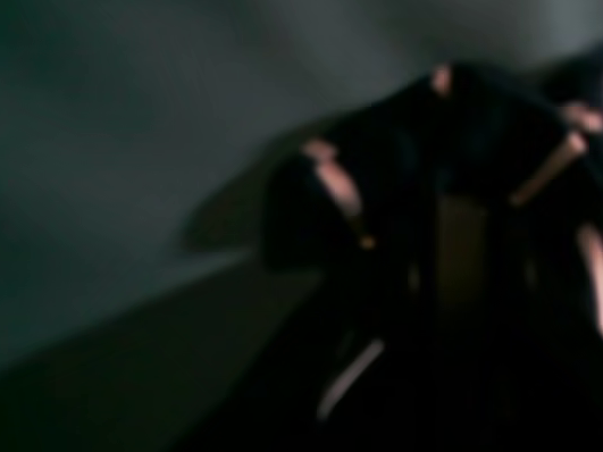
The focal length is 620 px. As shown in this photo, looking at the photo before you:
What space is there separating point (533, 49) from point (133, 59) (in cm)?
7.3

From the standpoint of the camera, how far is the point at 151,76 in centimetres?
11.1

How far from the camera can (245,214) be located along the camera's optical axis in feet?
0.361

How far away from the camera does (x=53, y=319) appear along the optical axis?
0.344 feet

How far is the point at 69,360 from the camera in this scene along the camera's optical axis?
10.4 centimetres

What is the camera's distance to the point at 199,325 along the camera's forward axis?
0.107 metres

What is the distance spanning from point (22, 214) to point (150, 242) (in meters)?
0.018

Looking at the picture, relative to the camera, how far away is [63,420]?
0.103 metres

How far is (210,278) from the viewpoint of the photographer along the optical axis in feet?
0.356

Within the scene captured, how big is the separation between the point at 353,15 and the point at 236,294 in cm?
5.4

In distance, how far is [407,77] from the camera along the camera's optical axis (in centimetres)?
11.7

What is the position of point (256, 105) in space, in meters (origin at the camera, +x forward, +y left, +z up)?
(0.112, 0.007, 0.020)

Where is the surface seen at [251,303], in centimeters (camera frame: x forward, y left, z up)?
(10.8, 0.8, -1.3)

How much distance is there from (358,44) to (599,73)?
52mm

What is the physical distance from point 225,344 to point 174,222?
0.021 meters

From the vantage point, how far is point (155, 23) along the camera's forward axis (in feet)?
0.366

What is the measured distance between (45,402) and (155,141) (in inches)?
1.72

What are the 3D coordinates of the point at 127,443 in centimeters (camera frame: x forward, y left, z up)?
(10.4, 2.7, -3.5)
